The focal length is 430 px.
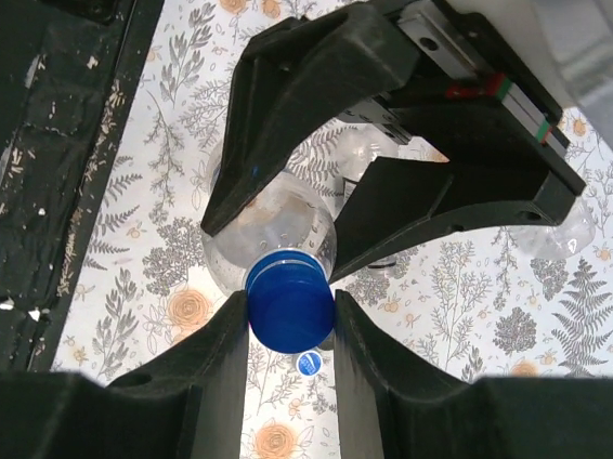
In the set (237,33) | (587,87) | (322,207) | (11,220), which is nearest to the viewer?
(587,87)

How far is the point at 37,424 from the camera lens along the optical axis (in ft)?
0.102

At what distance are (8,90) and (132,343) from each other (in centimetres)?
26.2

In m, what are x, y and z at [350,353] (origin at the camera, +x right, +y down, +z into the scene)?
(0.009, 0.026, 0.088)

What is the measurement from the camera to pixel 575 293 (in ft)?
1.780

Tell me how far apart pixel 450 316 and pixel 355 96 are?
0.426 m

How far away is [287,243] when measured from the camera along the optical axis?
0.589ft

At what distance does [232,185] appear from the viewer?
0.172 metres

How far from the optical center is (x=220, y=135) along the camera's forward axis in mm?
431

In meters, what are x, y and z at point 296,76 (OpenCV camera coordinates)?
(-0.003, -0.045, 0.127)

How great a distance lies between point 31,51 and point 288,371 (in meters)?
0.399

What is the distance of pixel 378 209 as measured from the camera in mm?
206

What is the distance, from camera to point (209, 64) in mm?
428

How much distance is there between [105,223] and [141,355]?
0.440ft

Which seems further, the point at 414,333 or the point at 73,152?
the point at 414,333

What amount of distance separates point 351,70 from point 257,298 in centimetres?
7.4

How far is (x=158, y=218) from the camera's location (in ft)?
1.365

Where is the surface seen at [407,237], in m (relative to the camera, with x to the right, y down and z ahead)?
(0.044, 0.004, 0.188)

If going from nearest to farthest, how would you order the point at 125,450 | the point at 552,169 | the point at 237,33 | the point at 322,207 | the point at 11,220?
the point at 125,450 → the point at 552,169 → the point at 322,207 → the point at 11,220 → the point at 237,33

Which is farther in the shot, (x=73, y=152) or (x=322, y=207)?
(x=73, y=152)

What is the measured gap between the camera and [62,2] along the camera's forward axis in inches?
15.48

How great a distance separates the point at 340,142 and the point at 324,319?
1.127 feet

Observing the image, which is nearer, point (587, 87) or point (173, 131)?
point (587, 87)
